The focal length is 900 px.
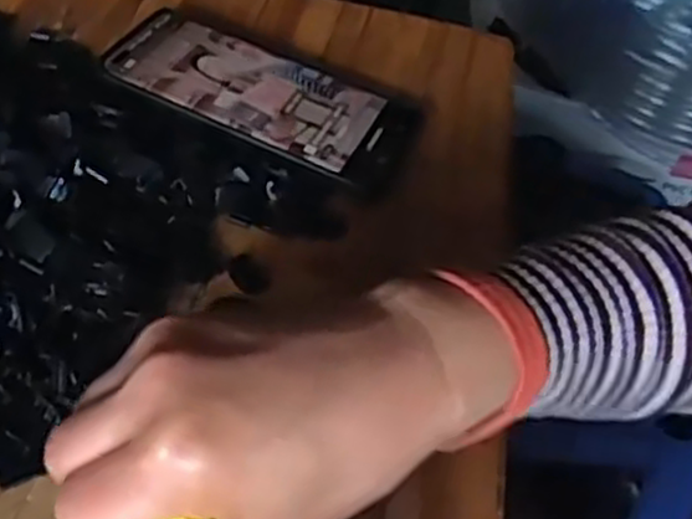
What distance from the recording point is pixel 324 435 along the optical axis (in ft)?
0.784

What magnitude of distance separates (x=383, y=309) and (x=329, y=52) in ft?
0.935

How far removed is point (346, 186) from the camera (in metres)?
0.436

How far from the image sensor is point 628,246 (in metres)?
0.329

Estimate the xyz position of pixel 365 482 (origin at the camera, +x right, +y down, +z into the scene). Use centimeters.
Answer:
(0.4, 6.0, 24.9)

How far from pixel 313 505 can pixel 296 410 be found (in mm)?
27

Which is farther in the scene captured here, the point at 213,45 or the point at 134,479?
the point at 213,45

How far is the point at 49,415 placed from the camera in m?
0.321

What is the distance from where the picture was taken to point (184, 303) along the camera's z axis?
0.381 metres

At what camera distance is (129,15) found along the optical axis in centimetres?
52.1

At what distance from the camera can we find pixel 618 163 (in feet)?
3.410

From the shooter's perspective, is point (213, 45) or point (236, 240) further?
point (213, 45)

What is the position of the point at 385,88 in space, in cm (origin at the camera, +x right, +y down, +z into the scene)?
(2.0, -9.5, 50.0)

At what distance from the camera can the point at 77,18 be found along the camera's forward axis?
1.668ft

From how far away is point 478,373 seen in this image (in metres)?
0.266

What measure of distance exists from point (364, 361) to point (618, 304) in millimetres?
102

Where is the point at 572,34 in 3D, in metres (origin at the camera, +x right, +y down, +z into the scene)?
(0.232, -0.237, 0.960)

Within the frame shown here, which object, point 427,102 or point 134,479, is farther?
point 427,102

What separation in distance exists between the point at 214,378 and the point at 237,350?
1.3 cm

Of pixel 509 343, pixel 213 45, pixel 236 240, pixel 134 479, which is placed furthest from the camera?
pixel 213 45

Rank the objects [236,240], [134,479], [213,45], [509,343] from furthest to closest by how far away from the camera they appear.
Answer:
1. [213,45]
2. [236,240]
3. [509,343]
4. [134,479]

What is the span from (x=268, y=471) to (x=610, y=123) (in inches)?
32.48

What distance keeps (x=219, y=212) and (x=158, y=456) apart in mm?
199
